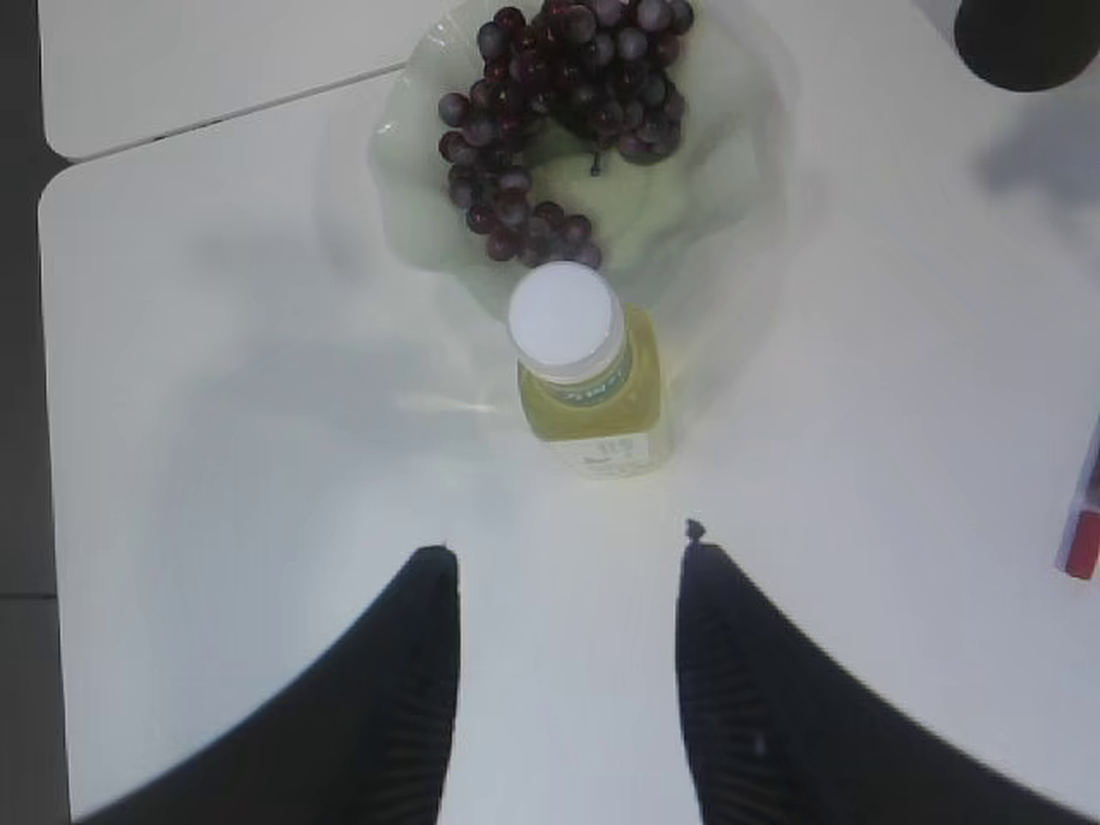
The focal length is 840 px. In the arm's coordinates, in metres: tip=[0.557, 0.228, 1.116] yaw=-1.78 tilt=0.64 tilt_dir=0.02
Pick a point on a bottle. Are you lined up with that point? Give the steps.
Bottle: pixel (588, 384)
Spot straight below the gripper: (663, 608)
Error right in the picture ≈ -0.019 m
Error up in the picture ≈ 0.079 m
Picture right, in the arm's axes = (cos(yaw), sin(yaw)) = (cos(-1.78), sin(-1.78)) = (-0.208, -0.978)
Picture up, in the arm's axes = (-sin(yaw), cos(yaw)) = (0.978, -0.208)
Move = error right * picture right + error up * picture up = -0.019 * (-0.208, -0.978) + 0.079 * (0.978, -0.208) = (0.081, 0.002) m
Goal = tip + move = (0.557, 0.228) + (0.081, 0.002) = (0.638, 0.230) m
Length of the move = sqrt(0.081^2 + 0.002^2) = 0.081 m
Lined up (within 0.02 m)? 0.081 >= 0.02, so no
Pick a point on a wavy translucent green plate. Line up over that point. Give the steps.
Wavy translucent green plate: pixel (722, 172)
Spot straight below the gripper: (663, 608)
Error right in the picture ≈ 0.039 m
Error up in the picture ≈ 0.235 m
Picture right, in the arm's axes = (cos(yaw), sin(yaw)) = (cos(-1.78), sin(-1.78)) = (-0.208, -0.978)
Picture up, in the arm's axes = (-sin(yaw), cos(yaw)) = (0.978, -0.208)
Move = error right * picture right + error up * picture up = 0.039 * (-0.208, -0.978) + 0.235 * (0.978, -0.208) = (0.222, -0.087) m
Goal = tip + move = (0.557, 0.228) + (0.222, -0.087) = (0.779, 0.141) m
Length of the move = sqrt(0.222^2 + (-0.087)^2) = 0.238 m
Lined up to begin with (within 0.02 m)? 0.238 >= 0.02, so no
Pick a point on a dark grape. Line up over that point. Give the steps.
Dark grape: pixel (559, 103)
Spot straight below the gripper: (663, 608)
Error right in the picture ≈ -0.050 m
Error up in the picture ≈ 0.274 m
Picture right, in the arm's axes = (cos(yaw), sin(yaw)) = (cos(-1.78), sin(-1.78)) = (-0.208, -0.978)
Picture up, in the arm's axes = (-sin(yaw), cos(yaw)) = (0.978, -0.208)
Move = error right * picture right + error up * picture up = -0.050 * (-0.208, -0.978) + 0.274 * (0.978, -0.208) = (0.278, -0.008) m
Goal = tip + move = (0.557, 0.228) + (0.278, -0.008) = (0.835, 0.220) m
Length of the move = sqrt(0.278^2 + (-0.008)^2) = 0.278 m
Lined up to begin with (within 0.02 m)? 0.278 >= 0.02, so no
